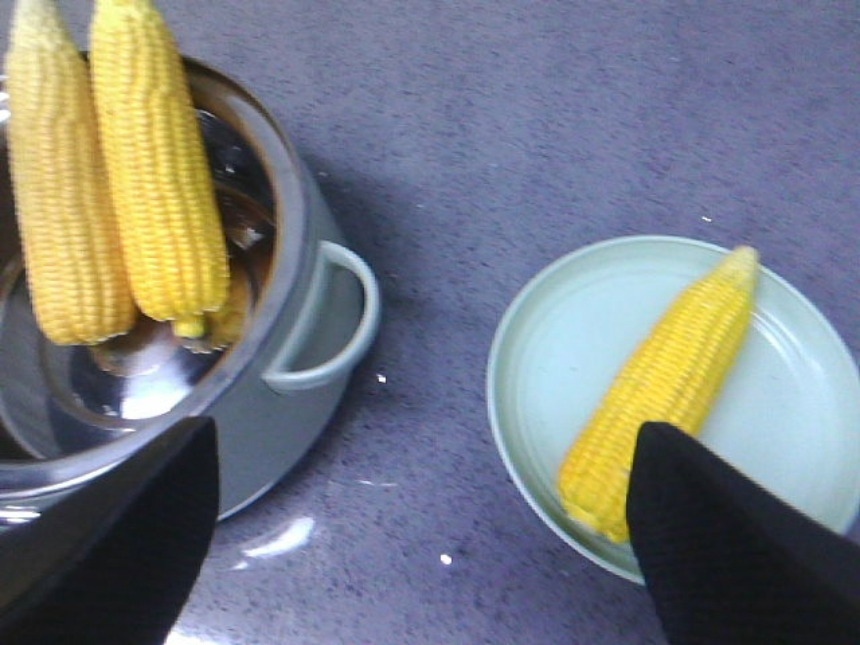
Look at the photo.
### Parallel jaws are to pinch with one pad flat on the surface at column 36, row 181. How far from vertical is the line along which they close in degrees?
36

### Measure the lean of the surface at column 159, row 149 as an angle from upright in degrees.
46

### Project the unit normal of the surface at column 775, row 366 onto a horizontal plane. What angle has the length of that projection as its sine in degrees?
14

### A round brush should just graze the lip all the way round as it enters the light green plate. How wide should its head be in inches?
7.3

